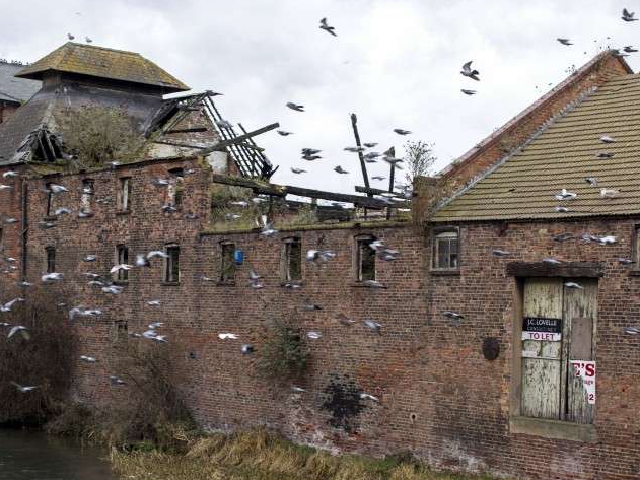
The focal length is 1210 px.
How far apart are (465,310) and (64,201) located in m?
14.6

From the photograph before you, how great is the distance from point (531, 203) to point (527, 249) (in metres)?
1.06

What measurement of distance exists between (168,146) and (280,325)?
13.3 meters

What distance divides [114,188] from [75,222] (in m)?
2.00

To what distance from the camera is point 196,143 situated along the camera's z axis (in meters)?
38.4

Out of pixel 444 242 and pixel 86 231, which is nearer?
pixel 444 242

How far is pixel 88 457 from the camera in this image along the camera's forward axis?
2761 centimetres

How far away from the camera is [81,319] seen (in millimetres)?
31841

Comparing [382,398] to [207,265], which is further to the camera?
[207,265]

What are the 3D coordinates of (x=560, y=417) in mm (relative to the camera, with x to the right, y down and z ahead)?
(4223, 3119, 21296)

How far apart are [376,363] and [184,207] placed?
24.2ft

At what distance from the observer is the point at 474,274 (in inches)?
875

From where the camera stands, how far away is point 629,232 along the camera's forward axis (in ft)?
65.6

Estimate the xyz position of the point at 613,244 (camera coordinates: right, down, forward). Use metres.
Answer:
(4.90, 0.07, 20.26)

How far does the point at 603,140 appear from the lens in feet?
72.1

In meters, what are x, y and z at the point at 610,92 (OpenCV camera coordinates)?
(6.21, -3.15, 25.89)

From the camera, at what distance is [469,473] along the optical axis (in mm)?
22071

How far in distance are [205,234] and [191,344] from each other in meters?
2.60

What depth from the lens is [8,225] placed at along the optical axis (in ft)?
115

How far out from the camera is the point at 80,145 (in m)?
34.6
